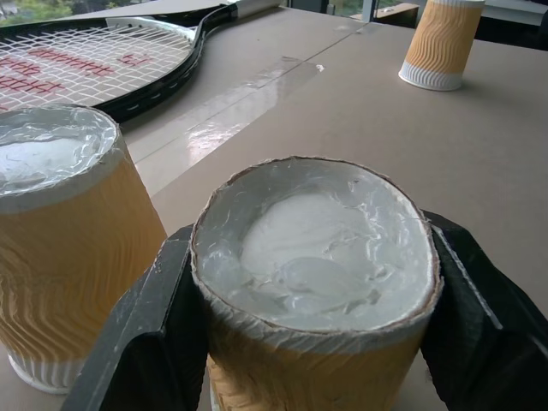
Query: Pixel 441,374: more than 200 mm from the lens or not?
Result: no
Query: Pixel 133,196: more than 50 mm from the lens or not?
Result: yes
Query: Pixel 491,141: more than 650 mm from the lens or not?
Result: no
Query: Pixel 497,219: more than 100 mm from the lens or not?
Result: yes
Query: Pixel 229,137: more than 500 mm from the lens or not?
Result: no
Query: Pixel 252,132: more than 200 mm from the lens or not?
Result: yes
